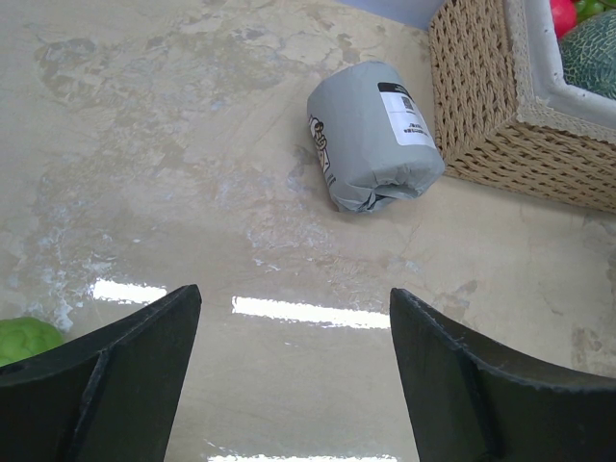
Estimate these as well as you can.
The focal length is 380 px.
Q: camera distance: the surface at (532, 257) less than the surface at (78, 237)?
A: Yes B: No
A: B
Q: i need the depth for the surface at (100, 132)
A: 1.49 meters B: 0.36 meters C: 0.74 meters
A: B
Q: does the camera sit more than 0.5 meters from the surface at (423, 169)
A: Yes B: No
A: B
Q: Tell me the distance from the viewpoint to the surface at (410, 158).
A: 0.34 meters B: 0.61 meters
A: A
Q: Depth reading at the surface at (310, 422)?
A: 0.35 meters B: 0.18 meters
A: A
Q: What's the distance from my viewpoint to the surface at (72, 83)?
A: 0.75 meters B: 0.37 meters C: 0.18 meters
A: B
